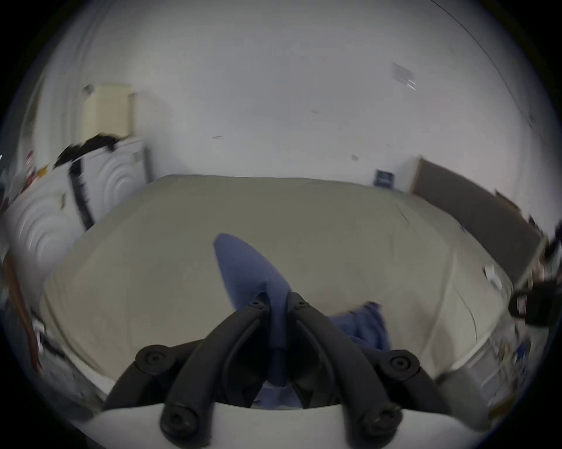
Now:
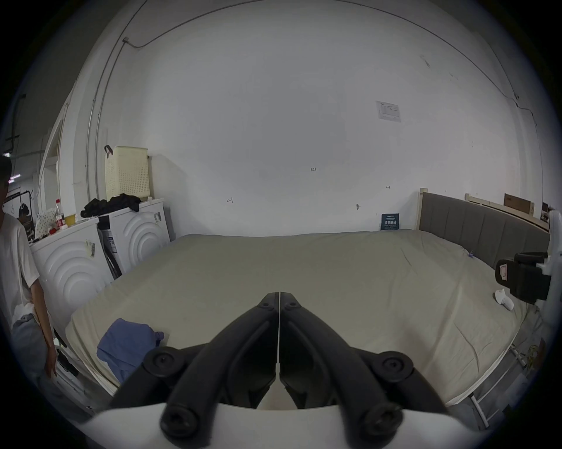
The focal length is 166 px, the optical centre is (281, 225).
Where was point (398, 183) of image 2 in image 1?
[398, 144]
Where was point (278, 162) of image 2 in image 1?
[275, 99]
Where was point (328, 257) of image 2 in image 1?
[324, 201]
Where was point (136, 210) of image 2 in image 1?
[112, 151]
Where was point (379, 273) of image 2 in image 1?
[379, 224]
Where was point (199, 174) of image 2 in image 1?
[185, 108]
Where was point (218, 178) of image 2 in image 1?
[206, 112]
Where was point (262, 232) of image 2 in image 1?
[250, 172]
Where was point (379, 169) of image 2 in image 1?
[381, 125]
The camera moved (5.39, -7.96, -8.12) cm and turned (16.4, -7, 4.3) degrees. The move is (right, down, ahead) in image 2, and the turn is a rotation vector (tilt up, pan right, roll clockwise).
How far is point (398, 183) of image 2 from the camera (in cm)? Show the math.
Same point in image 1: (398, 144)
Lens distortion: too large to triangulate
Depth by eye: about 110.5 cm
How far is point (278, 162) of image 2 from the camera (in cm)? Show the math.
Same point in image 1: (275, 99)
Lens distortion: too large to triangulate
Depth by eye: about 114.7 cm
